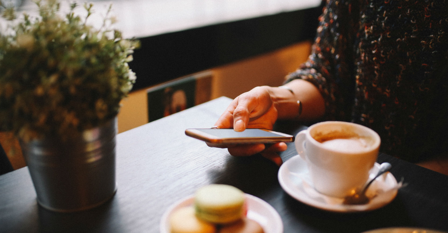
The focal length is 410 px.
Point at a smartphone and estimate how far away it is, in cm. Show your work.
Position in the image: (239, 136)
Edges: (185, 133), (293, 138)
Size in the image = sqrt((293 - 185)**2 + (138 - 133)**2) = 108 px
Real size ~ 14.1 cm
Distance from the camera = focal length * real size / size in the image = 410 * 14.1 / 108 = 53.5 cm
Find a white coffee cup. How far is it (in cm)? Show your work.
Position in the image: (338, 155)
Edges: (296, 147), (374, 163)
Size in the image = sqrt((374 - 296)**2 + (163 - 147)**2) = 80 px
Real size ~ 9.2 cm
Distance from the camera = focal length * real size / size in the image = 410 * 9.2 / 80 = 47.1 cm
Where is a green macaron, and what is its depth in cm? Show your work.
Position in the image: (219, 203)
Edges: (194, 202), (243, 205)
Size in the image = sqrt((243 - 194)**2 + (205 - 202)**2) = 49 px
Real size ~ 4.7 cm
Distance from the camera = focal length * real size / size in the image = 410 * 4.7 / 49 = 39.3 cm
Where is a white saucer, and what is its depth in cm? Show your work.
Position in the image: (316, 199)
Edges: (279, 181), (394, 197)
Size in the image = sqrt((394 - 279)**2 + (197 - 181)**2) = 116 px
Real size ~ 14.0 cm
Distance from the camera = focal length * real size / size in the image = 410 * 14.0 / 116 = 49.5 cm
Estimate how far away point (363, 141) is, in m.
0.489
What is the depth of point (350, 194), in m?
0.473
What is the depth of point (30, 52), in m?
0.375
